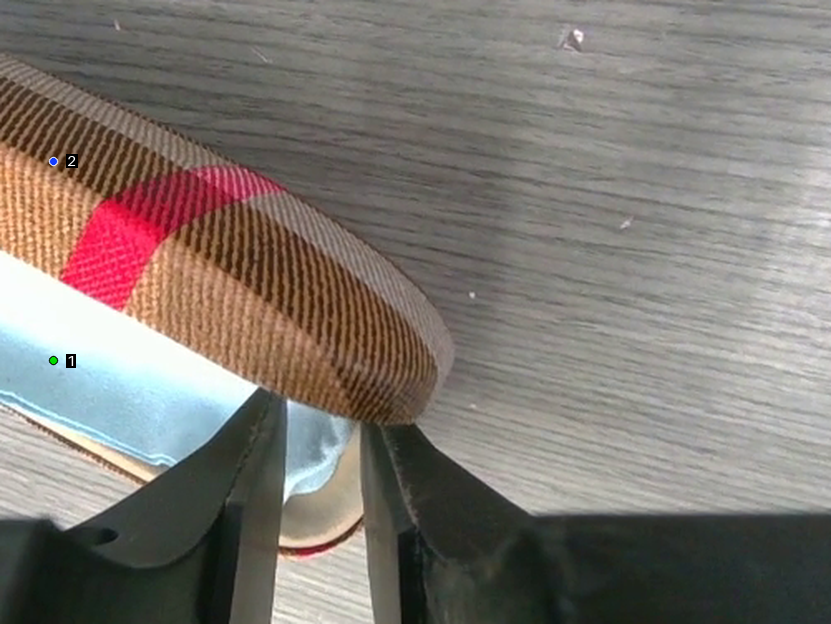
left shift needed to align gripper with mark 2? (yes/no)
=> yes
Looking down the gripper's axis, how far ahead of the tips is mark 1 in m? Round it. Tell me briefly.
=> Something like 0.02m.
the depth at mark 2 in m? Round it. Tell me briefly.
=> The camera is 0.10m from mark 2.
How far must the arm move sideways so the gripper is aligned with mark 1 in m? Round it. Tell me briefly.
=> It's 0.06m left.
